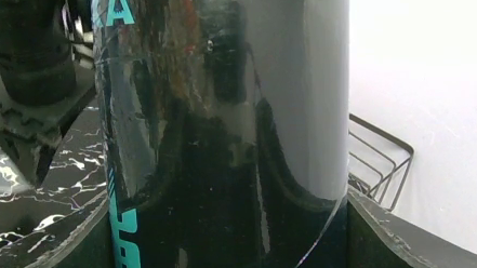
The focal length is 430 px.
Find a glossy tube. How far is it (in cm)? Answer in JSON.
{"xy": [225, 144], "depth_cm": 8.9}
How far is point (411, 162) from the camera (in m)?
0.673
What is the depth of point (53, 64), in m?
0.320
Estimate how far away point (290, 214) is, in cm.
9.6
